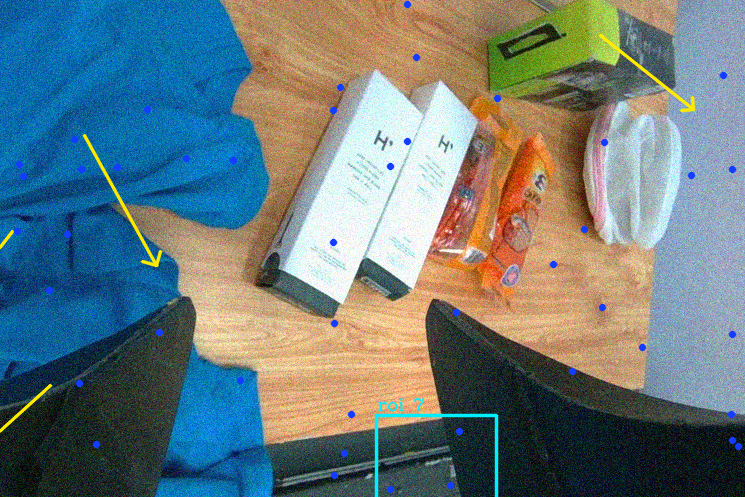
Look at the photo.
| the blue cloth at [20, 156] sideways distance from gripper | 13.6 cm to the left. |
